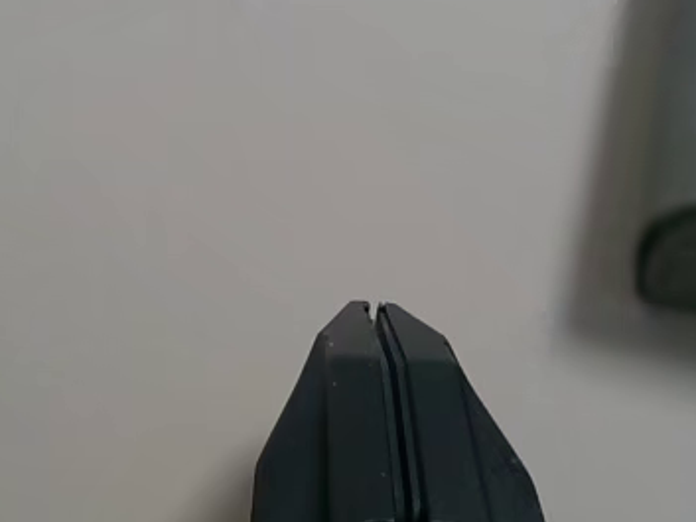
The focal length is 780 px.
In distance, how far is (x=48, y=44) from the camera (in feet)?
0.806

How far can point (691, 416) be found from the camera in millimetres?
142

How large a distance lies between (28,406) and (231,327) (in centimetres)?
4.6

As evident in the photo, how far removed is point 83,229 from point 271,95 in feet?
0.210

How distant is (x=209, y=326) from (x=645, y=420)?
8.9 cm

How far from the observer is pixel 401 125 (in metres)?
0.201

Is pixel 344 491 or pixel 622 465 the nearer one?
pixel 344 491

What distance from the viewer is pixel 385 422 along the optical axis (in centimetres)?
9.2

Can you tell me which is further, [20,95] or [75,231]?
[20,95]

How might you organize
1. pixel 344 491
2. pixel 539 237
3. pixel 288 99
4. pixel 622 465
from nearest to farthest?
1. pixel 344 491
2. pixel 622 465
3. pixel 539 237
4. pixel 288 99

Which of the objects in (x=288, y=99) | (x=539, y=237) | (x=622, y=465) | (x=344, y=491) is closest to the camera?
(x=344, y=491)

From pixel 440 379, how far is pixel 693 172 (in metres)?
0.075

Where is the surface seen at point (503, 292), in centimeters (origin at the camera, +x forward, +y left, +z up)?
(16.3, -3.2, -0.7)

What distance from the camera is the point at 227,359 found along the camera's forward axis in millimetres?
160

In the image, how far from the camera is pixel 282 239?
18.0 cm

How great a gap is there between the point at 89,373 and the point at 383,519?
4.02 inches

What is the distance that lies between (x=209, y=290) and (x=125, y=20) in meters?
0.123

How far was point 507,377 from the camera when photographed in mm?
151

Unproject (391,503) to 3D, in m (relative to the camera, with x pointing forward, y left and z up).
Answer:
(0.081, -0.004, -0.026)

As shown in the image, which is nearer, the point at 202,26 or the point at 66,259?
the point at 66,259

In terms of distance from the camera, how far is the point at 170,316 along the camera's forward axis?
0.169m

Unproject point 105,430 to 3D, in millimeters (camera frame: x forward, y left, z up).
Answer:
(153, 49, -34)

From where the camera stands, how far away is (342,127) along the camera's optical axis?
0.204 meters
